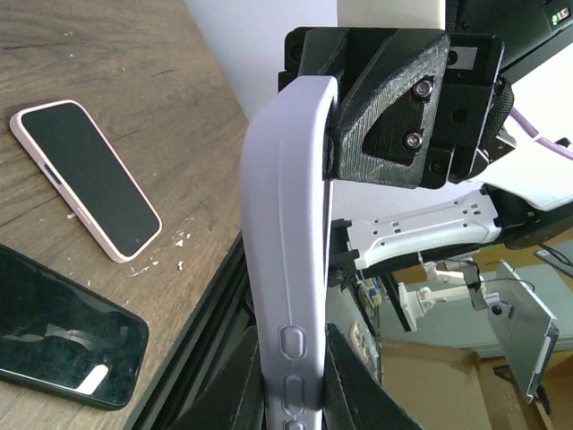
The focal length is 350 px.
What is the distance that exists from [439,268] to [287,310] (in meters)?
1.388

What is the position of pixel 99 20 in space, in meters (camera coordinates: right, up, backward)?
(-0.229, 0.238, -0.417)

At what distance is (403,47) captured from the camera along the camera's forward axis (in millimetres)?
127

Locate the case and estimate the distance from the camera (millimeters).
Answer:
[286, 269], 59 millimeters

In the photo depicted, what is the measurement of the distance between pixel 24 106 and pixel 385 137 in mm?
310

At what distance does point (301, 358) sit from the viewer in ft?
0.227

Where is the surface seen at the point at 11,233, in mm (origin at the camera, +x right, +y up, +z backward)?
(-204, -11, -254)

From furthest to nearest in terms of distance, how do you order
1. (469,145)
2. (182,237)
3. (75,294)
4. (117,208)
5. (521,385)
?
1. (521,385)
2. (182,237)
3. (117,208)
4. (75,294)
5. (469,145)

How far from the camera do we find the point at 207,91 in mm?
600

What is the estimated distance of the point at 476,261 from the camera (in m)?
0.932

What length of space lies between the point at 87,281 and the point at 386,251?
0.355 metres

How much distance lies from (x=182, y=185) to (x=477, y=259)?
2.666 ft

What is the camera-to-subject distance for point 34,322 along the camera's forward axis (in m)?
0.238

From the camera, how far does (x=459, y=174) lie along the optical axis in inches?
6.78

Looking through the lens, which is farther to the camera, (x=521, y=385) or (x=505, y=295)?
(x=505, y=295)

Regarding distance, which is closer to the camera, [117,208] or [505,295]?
[117,208]

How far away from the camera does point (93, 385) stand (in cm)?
25.9

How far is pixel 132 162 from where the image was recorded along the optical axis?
388 millimetres
